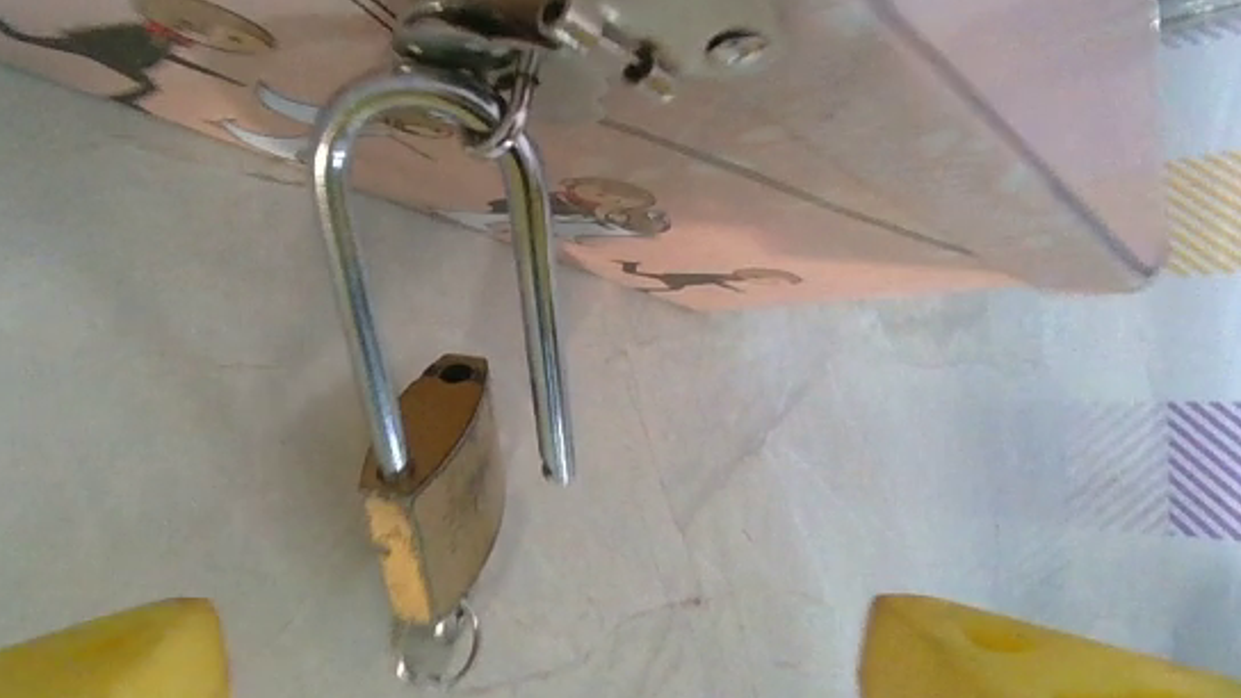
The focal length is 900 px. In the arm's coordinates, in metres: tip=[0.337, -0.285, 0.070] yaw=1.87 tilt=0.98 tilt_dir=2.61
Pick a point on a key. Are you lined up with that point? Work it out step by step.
Key: pixel (439, 644)
Going straight down, the gripper lands at: (284, 593)
Gap right in the picture ≈ 0.028 m
Gap up in the picture ≈ -0.012 m
Picture right, in the arm's axes = (cos(yaw), sin(yaw)) = (cos(1.87), sin(1.87)) = (-0.295, 0.956)
Picture up, in the arm's axes = (-sin(yaw), cos(yaw)) = (-0.956, -0.295)
Move = gap right · picture right + gap up · picture up = 0.028 · (-0.295, 0.956) + (-0.012) · (-0.956, -0.295) = (0.003, 0.030) m
Goal = tip + move = (0.337, -0.285) + (0.003, 0.030) = (0.340, -0.255) m
Distance to move = √(0.003² + 0.030²) = 0.030 m
Lined up (within 0.02 m)? 0.030 ≥ 0.02, so no
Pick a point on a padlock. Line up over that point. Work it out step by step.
Padlock: pixel (439, 498)
Going straight down, the gripper lands at: (284, 593)
Gap right in the picture ≈ 0.008 m
Gap up in the picture ≈ 0.013 m
Picture right, in the arm's axes = (cos(yaw), sin(yaw)) = (cos(1.87), sin(1.87)) = (-0.295, 0.956)
Picture up, in the arm's axes = (-sin(yaw), cos(yaw)) = (-0.956, -0.295)
Move = gap right · picture right + gap up · picture up = 0.008 · (-0.295, 0.956) + 0.013 · (-0.956, -0.295) = (-0.015, 0.004) m
Goal = tip + move = (0.337, -0.285) + (-0.015, 0.004) = (0.322, -0.281) m
Distance to move = √((-0.015)² + 0.004²) = 0.016 m
Lined up before moving (within 0.02 m)? 0.016 < 0.02, so yes
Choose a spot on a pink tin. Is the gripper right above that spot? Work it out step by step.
Pink tin: pixel (890, 12)
Going straight down, the gripper lands at: (284, 593)
Gap right in the picture ≈ 0.002 m
Gap up in the picture ≈ 0.058 m
Picture right, in the arm's axes = (cos(yaw), sin(yaw)) = (cos(1.87), sin(1.87)) = (-0.295, 0.956)
Picture up, in the arm's axes = (-sin(yaw), cos(yaw)) = (-0.956, -0.295)
Move = gap right · picture right + gap up · picture up = 0.002 · (-0.295, 0.956) + 0.058 · (-0.956, -0.295) = (-0.056, -0.015) m
Goal = tip + move = (0.337, -0.285) + (-0.056, -0.015) = (0.281, -0.300) m
Distance to move = √((-0.056)² + (-0.015)²) = 0.058 m
Lined up (within 0.02 m)? 0.058 ≥ 0.02, so no
